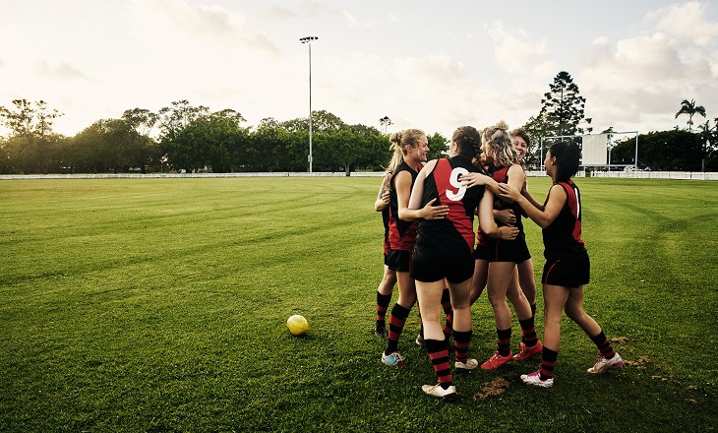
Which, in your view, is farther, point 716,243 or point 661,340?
point 716,243

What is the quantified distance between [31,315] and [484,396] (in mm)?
5787

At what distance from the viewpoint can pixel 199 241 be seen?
1126 centimetres

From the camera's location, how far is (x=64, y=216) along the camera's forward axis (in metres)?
16.2

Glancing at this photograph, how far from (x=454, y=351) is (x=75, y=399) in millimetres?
3693

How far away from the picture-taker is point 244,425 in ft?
11.1

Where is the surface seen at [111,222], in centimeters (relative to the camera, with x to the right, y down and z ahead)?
(-821, 21, 1451)

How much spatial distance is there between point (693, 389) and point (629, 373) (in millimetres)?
494

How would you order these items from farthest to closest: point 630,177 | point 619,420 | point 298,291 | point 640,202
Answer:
point 630,177
point 640,202
point 298,291
point 619,420

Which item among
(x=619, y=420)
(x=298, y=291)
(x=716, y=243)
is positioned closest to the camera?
(x=619, y=420)

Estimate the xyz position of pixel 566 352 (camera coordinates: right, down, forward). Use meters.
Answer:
(2.23, 1.47, 4.71)

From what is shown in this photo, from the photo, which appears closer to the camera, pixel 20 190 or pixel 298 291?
pixel 298 291

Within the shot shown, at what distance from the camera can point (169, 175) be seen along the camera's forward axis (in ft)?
255

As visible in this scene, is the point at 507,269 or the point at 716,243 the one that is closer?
the point at 507,269

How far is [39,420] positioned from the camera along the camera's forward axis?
11.2ft

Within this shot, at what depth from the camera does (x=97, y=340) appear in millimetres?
4980

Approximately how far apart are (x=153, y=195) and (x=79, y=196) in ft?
14.1

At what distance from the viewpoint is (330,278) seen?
7766 millimetres

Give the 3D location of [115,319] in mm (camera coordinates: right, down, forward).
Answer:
(-3152, 1331, 5660)

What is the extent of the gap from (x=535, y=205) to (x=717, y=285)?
5.47 meters

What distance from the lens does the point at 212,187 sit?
35.4 metres

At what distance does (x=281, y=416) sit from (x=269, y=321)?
7.08ft

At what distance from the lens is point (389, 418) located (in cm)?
349
